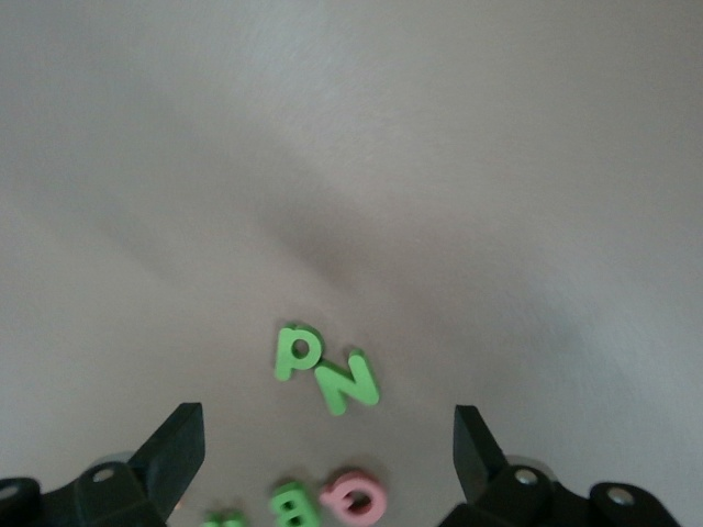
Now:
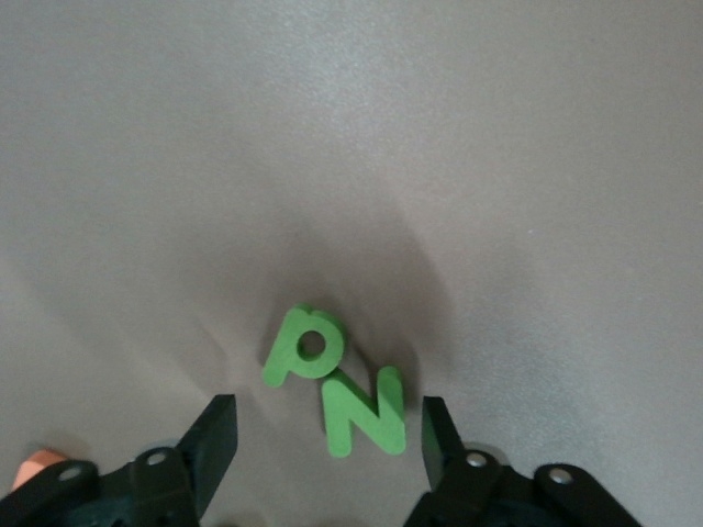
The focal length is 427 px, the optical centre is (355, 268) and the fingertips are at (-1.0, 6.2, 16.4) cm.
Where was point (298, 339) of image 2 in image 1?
[291, 346]
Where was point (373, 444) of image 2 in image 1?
[358, 401]
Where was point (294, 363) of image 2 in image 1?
[293, 362]
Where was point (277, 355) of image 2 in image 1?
[281, 359]
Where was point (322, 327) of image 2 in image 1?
[303, 336]
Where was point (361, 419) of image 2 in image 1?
[345, 387]
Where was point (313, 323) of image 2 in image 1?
[297, 334]
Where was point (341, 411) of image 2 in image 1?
[331, 385]
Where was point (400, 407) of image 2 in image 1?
[367, 373]
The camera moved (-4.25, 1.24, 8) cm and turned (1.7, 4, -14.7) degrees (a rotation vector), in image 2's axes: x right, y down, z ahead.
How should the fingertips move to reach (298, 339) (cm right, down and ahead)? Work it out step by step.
In image 1: (291, 346)
Lens distortion: small
Without the rotation = (291, 346) rotated by (-1.7, -4, 14.7) degrees = (240, 337)
Shift in x = 240 - 298 = -58 px
Pixels from centre = 240 - 355 = -115 px
Depth = (focal length × move right - pixels from centre × move ahead) / shift = (427 × (-4.25) - (-115) × 8) / (-58) = (-1814.75 - (-920)) / (-58) = -894.75 / (-58) = 15.4 cm
Right of the camera = (x - centre x) × depth / focal length = (298 - 355) × 15.4 / 427 = -2.1 cm
Down from the camera = (y - centre y) × depth / focal length = (339 - 268) × 15.4 / 427 = 2.6 cm
Offset = (right, down, depth) - fingertips = (-2.1, 2.6, 15.4) - (-1.0, 6.2, 16.4) = (-1.1, -3.6, -1.0) cm
Is that point where the fingertips would close? no
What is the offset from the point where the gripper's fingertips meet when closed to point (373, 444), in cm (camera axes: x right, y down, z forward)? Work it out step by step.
In image 1: (358, 401)
Lens distortion: small
Without the rotation = (358, 401) rotated by (-1.7, -4, 14.7) degrees = (292, 408)
Shift in x = 292 - 373 = -81 px
Pixels from centre = 292 - 355 = -63 px
Depth = (focal length × move right - pixels from centre × move ahead) / shift = (427 × (-4.25) - (-63) × 8) / (-81) = (-1814.75 - (-504)) / (-81) = -1310.75 / (-81) = 16.2 cm
Right of the camera = (x - centre x) × depth / focal length = (373 - 355) × 16.2 / 427 = 0.7 cm
Down from the camera = (y - centre y) × depth / focal length = (444 - 268) × 16.2 / 427 = 6.7 cm
Offset = (right, down, depth) - fingertips = (0.7, 6.7, 16.2) - (-1.0, 6.2, 16.4) = (1.7, 0.5, -0.2) cm
Is that point where the fingertips would close? yes
